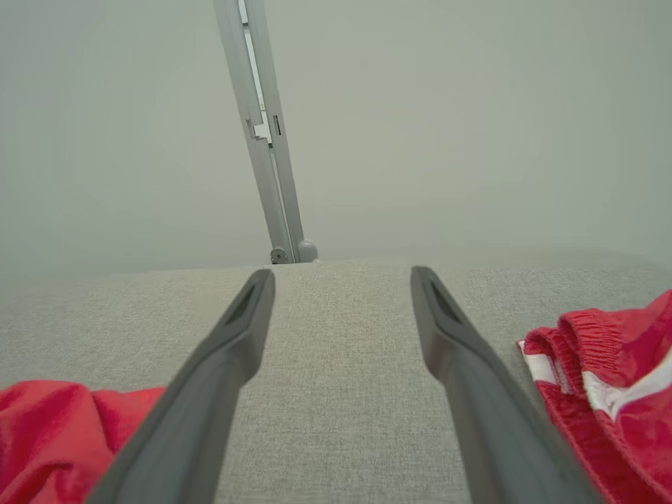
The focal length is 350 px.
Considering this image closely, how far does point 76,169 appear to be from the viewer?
0.693 m

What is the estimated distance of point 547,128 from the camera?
0.594 m

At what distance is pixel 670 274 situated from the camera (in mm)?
349

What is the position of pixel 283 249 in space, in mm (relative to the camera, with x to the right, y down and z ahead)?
(-115, -5, 753)

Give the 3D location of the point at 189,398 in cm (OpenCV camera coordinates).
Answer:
(-2.8, 2.8, 6.5)

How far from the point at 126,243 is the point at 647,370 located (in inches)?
34.47

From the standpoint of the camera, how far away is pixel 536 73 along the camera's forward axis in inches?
21.86

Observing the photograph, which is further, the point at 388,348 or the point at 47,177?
the point at 47,177

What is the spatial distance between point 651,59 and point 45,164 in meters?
1.119

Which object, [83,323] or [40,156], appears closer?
[83,323]

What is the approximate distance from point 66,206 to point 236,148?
1.381 ft

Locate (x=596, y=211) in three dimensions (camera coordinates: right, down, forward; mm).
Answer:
(495, -78, 656)

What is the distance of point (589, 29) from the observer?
1.699ft

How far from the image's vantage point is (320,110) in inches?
24.21

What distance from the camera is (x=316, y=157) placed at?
0.657m

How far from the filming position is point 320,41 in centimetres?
56.1

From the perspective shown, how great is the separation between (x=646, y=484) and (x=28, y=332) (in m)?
0.508

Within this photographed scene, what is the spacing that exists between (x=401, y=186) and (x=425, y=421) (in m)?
0.513

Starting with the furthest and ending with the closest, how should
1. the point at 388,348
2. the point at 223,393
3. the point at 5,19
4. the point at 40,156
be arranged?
the point at 40,156 > the point at 5,19 > the point at 388,348 > the point at 223,393

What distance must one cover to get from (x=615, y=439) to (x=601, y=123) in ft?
2.005

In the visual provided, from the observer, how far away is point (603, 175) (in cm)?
62.3

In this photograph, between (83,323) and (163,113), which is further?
(163,113)

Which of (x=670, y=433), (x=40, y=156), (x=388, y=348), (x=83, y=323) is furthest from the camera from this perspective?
(x=40, y=156)
